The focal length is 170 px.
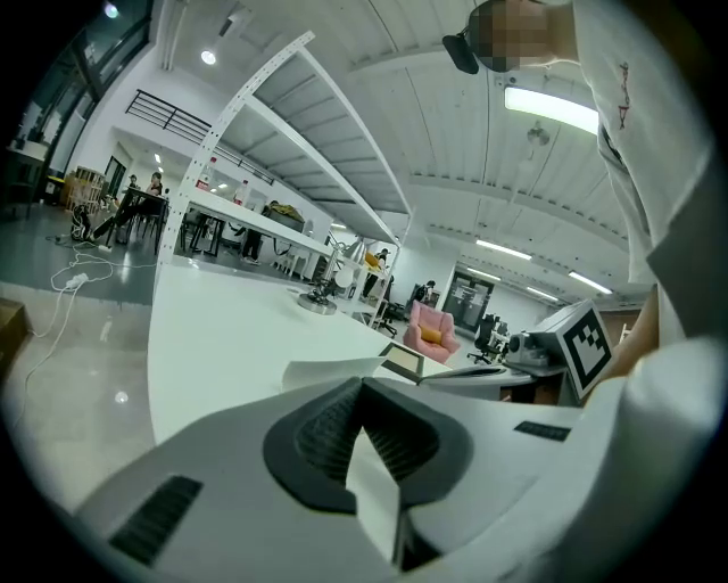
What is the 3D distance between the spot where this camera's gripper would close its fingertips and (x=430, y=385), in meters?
0.066

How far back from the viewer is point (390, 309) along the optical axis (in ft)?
10.594

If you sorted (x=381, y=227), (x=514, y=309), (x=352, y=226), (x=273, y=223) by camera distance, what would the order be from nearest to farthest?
(x=273, y=223) → (x=381, y=227) → (x=352, y=226) → (x=514, y=309)

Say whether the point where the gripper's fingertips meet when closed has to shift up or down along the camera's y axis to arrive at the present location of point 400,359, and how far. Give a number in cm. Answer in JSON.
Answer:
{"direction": "down", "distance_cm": 12.7}

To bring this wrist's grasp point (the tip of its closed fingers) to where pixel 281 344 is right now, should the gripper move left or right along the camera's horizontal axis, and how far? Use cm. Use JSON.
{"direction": "left", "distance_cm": 16.6}

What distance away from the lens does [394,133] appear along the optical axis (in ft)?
5.944

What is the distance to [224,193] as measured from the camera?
4.094 m

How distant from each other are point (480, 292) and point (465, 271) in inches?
30.70

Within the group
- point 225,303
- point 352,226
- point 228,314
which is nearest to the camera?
point 228,314

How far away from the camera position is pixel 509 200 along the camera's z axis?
1821 millimetres

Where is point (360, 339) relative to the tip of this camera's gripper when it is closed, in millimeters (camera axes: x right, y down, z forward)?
(-16, 96, 378)

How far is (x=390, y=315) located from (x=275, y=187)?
16.750 feet

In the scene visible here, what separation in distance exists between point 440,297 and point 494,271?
77.12 inches

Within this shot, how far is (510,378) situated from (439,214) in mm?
4125

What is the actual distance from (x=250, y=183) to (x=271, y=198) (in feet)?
2.884

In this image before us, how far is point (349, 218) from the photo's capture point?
61.65 inches

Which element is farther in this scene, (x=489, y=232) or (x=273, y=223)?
(x=489, y=232)

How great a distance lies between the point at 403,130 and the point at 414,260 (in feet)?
11.561

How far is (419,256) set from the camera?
481.6cm

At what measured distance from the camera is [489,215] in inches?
104.01

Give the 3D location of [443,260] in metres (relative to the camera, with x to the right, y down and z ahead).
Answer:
(2.267, -0.808, 4.553)

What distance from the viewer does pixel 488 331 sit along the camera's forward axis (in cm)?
350.0

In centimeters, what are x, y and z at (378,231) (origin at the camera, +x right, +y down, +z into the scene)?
(15.7, -57.7, 168.2)

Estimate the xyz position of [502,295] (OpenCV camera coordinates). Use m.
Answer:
(4.327, 0.209, 4.474)

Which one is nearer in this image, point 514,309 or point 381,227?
point 381,227

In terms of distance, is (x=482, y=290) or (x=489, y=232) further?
(x=482, y=290)

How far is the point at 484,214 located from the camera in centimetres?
270.8
